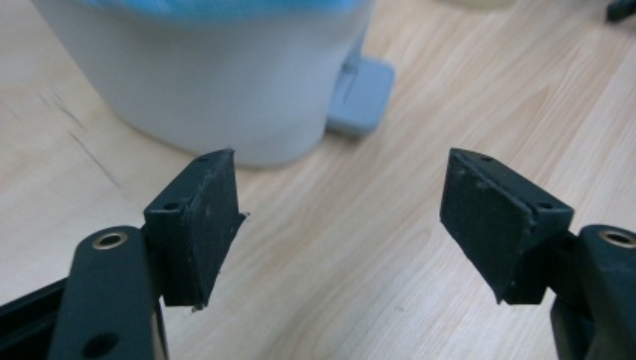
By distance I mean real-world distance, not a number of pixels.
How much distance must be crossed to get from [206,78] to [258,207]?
88mm

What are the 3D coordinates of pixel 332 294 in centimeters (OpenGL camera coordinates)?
(0.8, -6.5, -18.4)

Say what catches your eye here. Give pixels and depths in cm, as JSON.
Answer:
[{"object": "bin", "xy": [227, 83], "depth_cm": 15.3}]

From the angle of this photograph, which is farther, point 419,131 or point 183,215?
point 419,131

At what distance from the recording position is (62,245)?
18.6 centimetres

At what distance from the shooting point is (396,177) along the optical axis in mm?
229

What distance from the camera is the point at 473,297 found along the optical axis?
0.621 feet

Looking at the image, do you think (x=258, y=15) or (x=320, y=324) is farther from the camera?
(x=320, y=324)

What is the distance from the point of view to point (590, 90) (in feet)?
0.971

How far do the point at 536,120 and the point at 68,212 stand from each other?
34.9 centimetres

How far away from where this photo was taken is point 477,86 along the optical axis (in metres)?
0.286

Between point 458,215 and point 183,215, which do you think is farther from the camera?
point 458,215

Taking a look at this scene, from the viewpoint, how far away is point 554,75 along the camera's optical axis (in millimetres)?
303

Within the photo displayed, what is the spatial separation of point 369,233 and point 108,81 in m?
0.181

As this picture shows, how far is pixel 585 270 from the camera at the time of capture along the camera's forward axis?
0.063m

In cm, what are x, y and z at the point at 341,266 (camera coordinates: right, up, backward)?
(1.4, -5.1, -19.3)

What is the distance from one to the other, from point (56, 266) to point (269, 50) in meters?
0.168

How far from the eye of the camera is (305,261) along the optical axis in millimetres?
193
